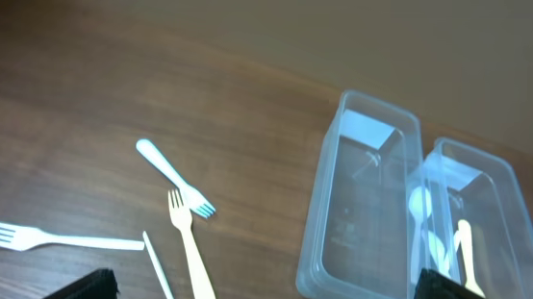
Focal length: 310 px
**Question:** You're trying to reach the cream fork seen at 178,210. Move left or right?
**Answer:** Left, judging by the image.

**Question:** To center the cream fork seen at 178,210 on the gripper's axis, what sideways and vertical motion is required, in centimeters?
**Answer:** Shift 12 cm left and 15 cm down.

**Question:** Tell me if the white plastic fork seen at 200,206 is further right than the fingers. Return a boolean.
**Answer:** False

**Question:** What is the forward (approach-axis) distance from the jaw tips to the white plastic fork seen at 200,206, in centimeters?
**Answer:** Roughly 29 cm ahead of the tips.

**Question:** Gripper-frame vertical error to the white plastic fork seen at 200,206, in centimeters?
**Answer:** The gripper should go 15 cm down.

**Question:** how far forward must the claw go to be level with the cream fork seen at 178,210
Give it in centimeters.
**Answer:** About 28 cm, forward only.

